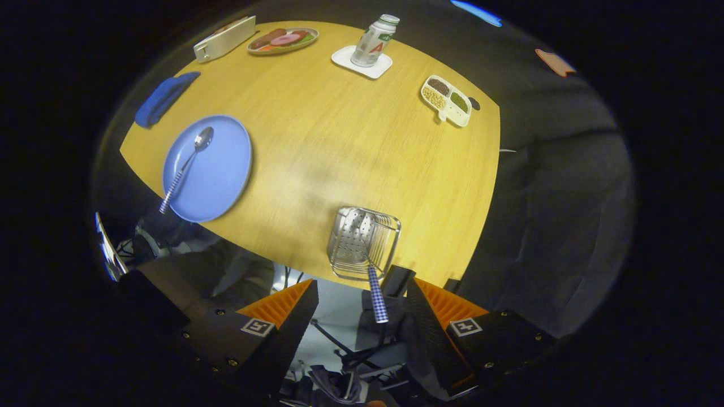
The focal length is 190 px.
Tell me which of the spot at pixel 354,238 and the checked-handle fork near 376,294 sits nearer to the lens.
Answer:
the checked-handle fork near 376,294
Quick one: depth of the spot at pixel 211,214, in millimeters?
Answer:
244 millimeters
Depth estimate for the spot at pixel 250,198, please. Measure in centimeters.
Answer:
27.7 centimeters
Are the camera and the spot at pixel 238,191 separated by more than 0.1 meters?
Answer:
yes
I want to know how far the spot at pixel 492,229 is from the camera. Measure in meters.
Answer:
0.542 meters
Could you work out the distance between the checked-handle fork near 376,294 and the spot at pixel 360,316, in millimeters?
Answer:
1155 millimeters
